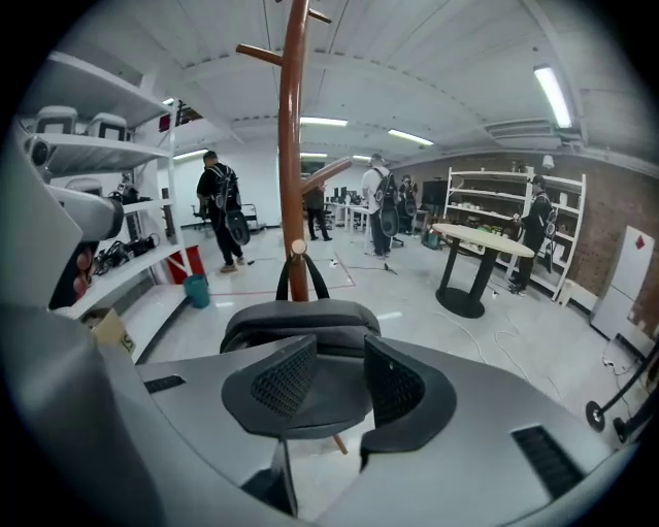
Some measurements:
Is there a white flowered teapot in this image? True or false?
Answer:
False
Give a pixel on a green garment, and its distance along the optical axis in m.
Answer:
This photo doesn't show any green garment.
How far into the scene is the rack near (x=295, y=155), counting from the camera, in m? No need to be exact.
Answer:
Around 0.2 m
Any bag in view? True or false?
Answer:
True
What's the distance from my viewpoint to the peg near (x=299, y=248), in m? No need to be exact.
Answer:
Around 0.2 m
